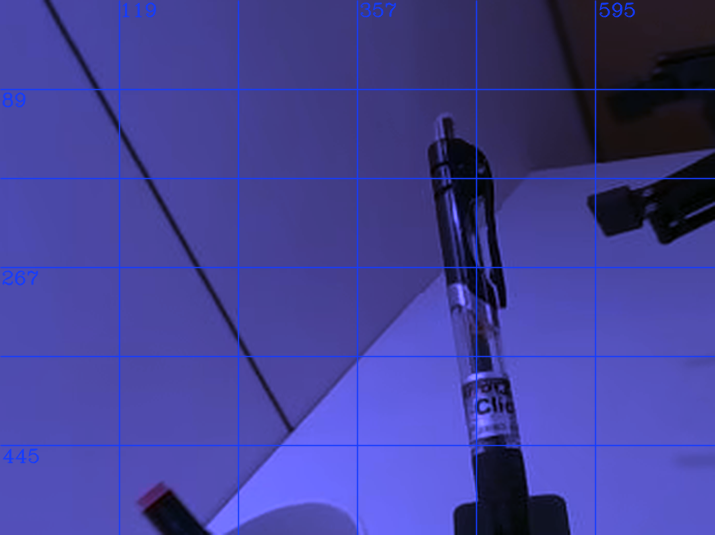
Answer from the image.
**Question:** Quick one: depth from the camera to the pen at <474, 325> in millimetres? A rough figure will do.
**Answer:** 177 mm

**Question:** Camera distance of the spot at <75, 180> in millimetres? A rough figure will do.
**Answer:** 500 mm

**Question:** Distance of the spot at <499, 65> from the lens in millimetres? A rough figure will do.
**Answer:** 829 mm

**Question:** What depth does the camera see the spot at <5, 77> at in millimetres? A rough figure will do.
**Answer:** 473 mm

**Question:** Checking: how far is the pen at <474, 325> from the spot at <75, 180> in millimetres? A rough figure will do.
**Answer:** 379 mm

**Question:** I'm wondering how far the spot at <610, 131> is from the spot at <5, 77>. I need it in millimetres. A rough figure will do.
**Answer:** 675 mm

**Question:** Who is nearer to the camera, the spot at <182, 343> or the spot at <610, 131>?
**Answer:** the spot at <182, 343>

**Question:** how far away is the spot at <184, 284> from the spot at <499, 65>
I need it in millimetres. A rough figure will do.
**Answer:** 437 mm

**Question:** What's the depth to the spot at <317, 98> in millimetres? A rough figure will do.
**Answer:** 642 mm

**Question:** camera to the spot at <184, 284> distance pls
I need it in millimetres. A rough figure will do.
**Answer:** 552 mm

